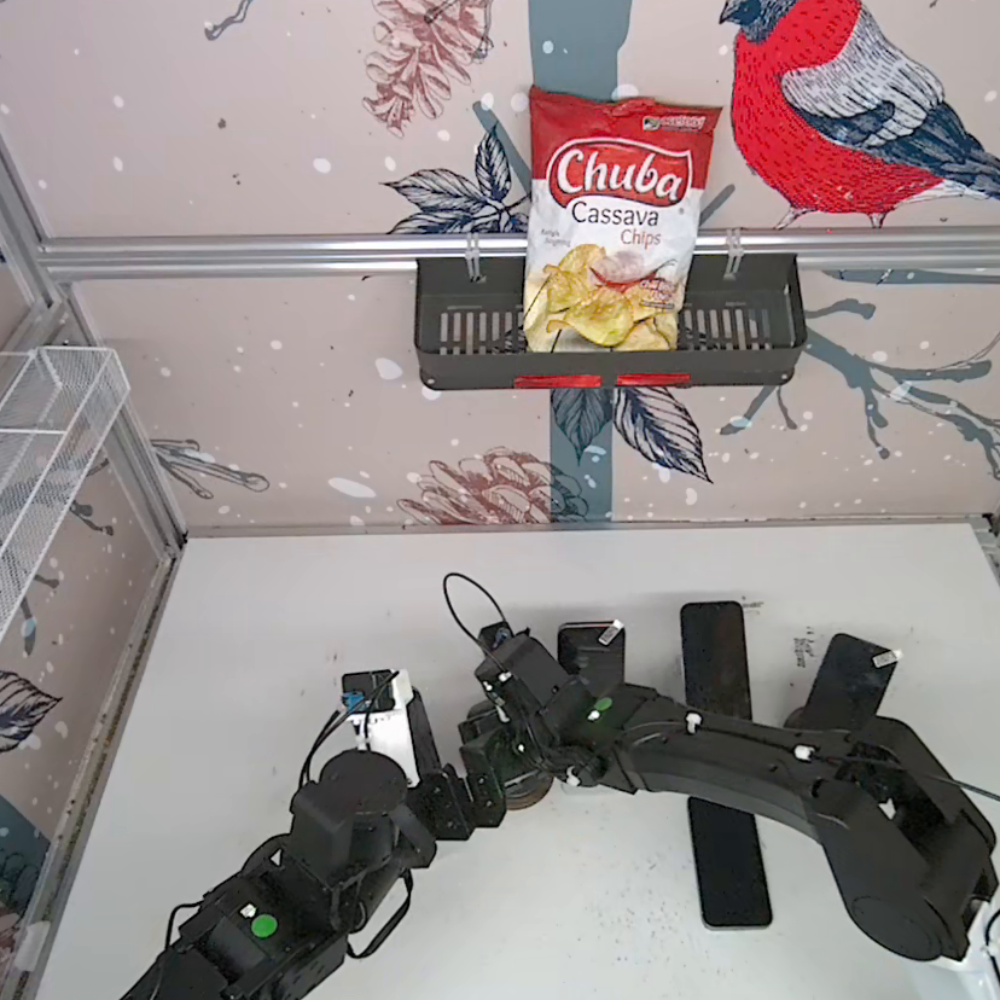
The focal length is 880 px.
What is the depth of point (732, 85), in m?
0.860
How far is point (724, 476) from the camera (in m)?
1.230
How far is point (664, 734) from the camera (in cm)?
64.4
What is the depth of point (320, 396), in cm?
111.7
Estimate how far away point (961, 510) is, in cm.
127.4
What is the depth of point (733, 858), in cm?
92.2
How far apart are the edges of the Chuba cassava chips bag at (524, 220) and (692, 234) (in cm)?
16.7
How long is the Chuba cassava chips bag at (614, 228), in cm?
24.0
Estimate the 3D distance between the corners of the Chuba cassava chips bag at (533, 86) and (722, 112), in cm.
18.5
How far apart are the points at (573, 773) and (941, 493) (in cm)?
81.0
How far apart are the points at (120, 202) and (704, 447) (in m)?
0.749
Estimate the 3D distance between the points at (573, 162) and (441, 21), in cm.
17.4
